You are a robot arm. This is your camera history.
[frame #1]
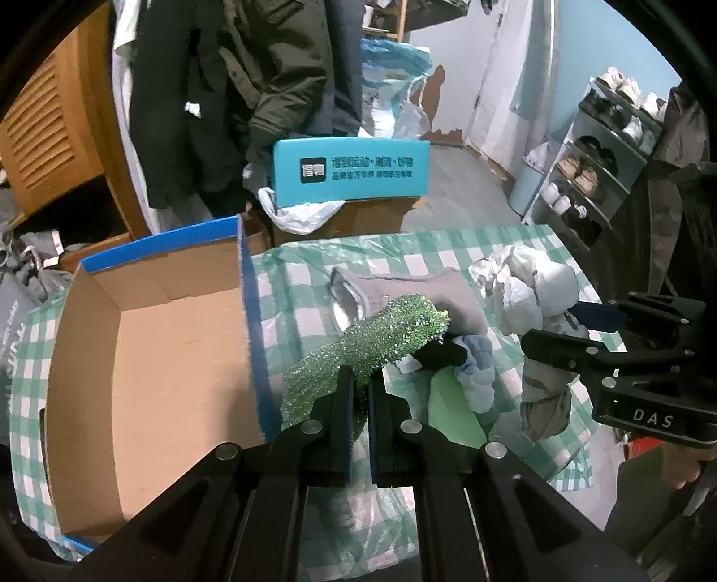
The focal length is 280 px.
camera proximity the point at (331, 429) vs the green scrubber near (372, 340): the point at (331, 429)
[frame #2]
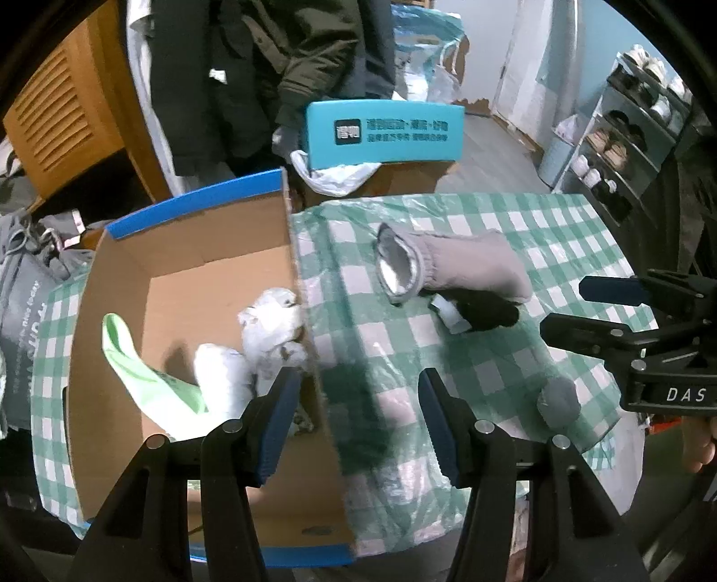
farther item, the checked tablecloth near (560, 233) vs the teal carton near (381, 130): the teal carton
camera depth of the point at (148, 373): 153 millimeters
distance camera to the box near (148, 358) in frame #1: 260 millimeters
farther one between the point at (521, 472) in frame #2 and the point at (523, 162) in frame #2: the point at (523, 162) in frame #2
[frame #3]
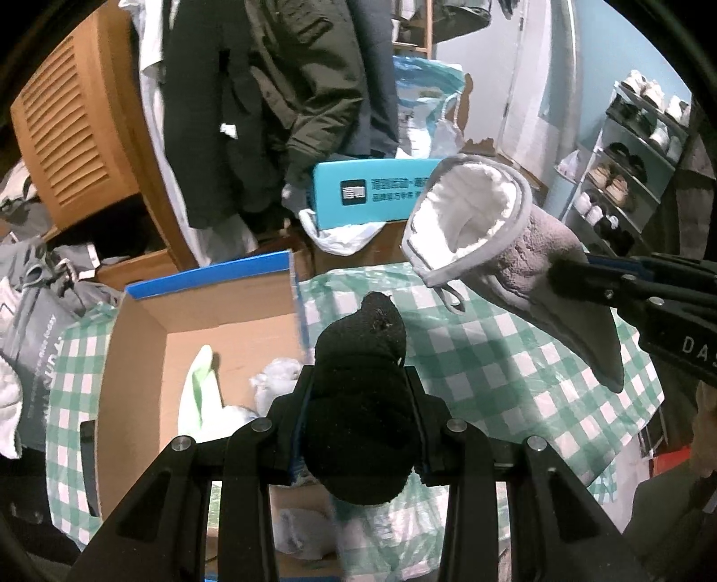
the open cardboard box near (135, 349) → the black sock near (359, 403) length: 322 millimeters
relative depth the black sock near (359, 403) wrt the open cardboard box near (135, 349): -169 millimeters
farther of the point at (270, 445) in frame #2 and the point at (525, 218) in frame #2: the point at (525, 218) in frame #2
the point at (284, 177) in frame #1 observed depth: 473 millimeters
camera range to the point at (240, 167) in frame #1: 518 millimeters
